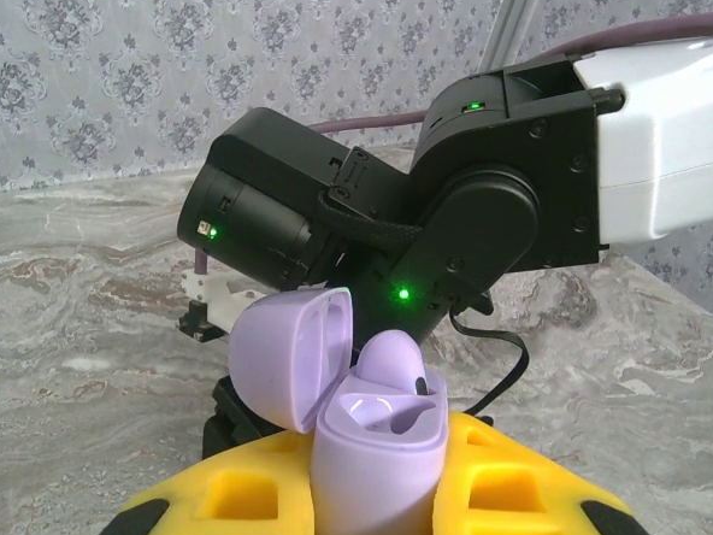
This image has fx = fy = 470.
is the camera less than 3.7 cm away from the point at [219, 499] No.
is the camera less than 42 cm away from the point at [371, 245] Yes.
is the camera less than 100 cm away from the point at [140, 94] Yes.
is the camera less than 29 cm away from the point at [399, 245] Yes.
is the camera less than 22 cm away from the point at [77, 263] No.
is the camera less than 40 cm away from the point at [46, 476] Yes.
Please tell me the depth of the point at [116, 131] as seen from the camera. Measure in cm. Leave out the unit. 55.8
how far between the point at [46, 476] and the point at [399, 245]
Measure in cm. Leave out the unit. 28.2
